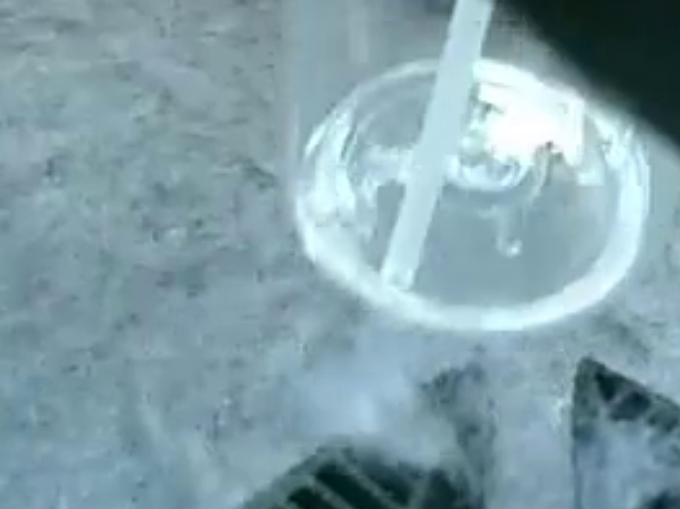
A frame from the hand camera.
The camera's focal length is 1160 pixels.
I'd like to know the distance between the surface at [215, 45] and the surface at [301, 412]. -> About 0.102 m apart.
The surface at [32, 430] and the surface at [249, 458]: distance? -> Around 0.039 m, point to point.
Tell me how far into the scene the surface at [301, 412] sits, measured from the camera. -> 0.227 m or so.
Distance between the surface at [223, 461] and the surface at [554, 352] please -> It comes to 0.069 m.
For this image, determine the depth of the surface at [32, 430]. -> Looks like 0.223 m.
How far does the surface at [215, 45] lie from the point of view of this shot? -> It's roughly 0.286 m from the lens.
